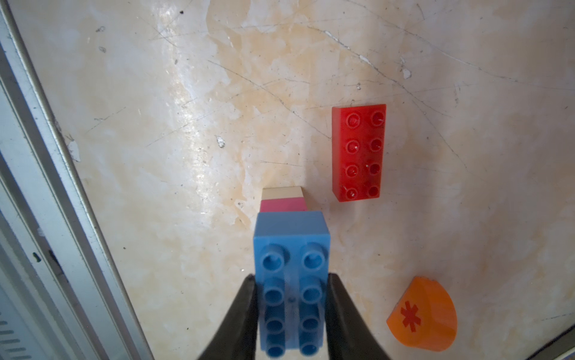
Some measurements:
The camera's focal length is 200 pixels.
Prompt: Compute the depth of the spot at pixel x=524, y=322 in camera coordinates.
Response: That's 24.9 cm.

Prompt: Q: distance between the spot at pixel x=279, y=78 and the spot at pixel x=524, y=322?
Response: About 39.4 cm.

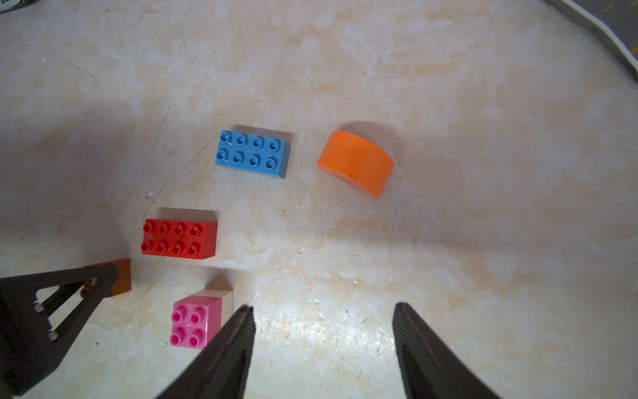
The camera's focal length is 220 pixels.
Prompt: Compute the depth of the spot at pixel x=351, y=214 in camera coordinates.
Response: That's 21.1 cm.

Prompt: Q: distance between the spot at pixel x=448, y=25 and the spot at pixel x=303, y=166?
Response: About 18.9 cm.

